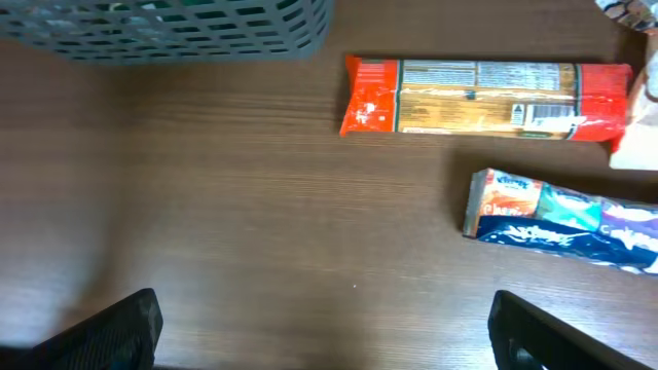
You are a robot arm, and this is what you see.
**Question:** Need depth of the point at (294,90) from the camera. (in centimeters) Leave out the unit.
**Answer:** 41.6

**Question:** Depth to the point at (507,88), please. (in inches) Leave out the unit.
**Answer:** 13.7

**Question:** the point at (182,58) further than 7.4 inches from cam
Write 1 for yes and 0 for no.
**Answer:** 1

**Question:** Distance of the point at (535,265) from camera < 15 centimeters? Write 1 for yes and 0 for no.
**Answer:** 0

